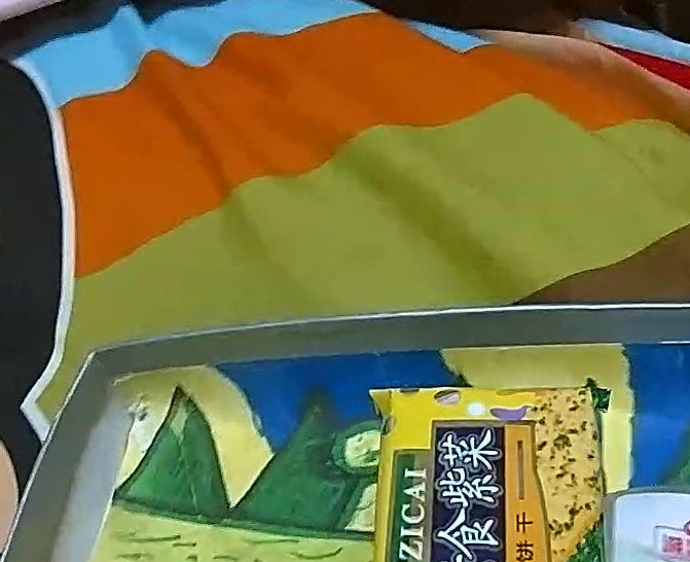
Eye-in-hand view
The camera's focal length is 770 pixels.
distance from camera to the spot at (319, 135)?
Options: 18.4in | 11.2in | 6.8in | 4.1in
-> 11.2in
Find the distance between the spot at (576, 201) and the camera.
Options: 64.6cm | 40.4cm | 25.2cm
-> 25.2cm
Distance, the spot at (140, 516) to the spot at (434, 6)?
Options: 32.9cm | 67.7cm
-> 32.9cm
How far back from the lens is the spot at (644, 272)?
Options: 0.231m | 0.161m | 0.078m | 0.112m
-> 0.231m
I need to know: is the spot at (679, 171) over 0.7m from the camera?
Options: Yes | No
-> No
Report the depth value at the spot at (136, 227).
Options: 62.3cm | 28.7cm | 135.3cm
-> 28.7cm
